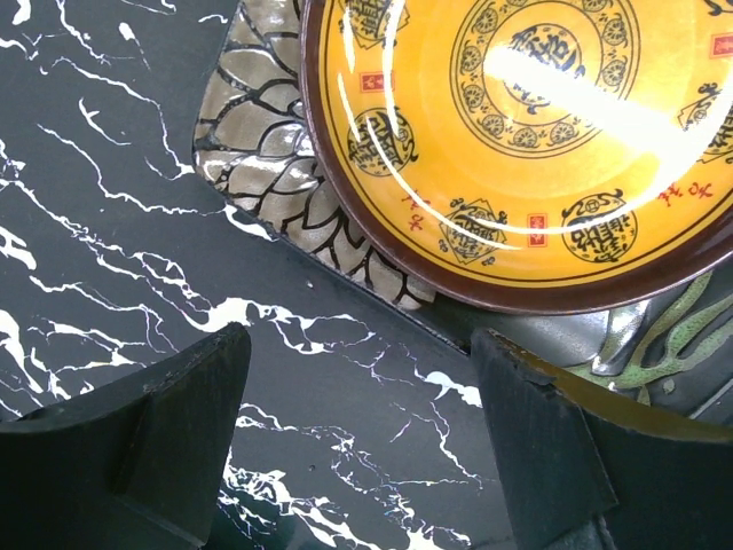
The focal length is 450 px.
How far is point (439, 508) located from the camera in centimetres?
21.0

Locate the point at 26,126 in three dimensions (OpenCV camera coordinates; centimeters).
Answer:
(-15.1, -6.8, 19.6)

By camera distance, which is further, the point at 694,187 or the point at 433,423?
the point at 433,423

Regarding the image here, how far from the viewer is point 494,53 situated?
13.8cm

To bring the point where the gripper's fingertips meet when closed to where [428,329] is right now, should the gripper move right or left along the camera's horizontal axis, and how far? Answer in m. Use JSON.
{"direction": "right", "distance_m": 0.023}

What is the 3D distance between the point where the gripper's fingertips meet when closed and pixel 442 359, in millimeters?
52

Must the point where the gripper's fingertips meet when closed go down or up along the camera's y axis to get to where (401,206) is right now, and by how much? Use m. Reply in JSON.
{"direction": "up", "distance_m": 0.044}

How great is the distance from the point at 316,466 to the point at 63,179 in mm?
178

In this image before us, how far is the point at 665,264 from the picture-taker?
135 mm

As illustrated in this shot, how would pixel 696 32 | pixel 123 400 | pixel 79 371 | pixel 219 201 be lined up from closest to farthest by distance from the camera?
pixel 123 400 < pixel 696 32 < pixel 219 201 < pixel 79 371

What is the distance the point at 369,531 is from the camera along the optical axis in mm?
223

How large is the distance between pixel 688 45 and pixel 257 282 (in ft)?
0.557

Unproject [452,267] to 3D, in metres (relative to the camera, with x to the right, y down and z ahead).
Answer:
(0.029, -0.004, 0.150)

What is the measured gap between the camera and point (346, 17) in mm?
137

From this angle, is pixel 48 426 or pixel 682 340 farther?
pixel 682 340

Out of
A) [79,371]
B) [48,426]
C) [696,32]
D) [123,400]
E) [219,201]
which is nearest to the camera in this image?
[48,426]

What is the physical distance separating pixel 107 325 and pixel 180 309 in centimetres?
4.5

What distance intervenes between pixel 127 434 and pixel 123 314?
16.3 cm

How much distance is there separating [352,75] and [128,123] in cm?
10.4

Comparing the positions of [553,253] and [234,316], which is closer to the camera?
[553,253]

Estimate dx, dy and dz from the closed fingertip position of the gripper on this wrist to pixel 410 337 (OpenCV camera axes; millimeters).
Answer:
(20, 5, 37)

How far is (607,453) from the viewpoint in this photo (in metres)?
0.069

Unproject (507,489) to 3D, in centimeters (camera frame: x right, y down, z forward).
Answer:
(3.6, 5.5, 11.5)

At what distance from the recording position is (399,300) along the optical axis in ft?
0.512

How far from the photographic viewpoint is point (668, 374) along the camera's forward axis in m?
0.145

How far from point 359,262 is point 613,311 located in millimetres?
88

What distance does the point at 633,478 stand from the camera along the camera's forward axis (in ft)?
0.205
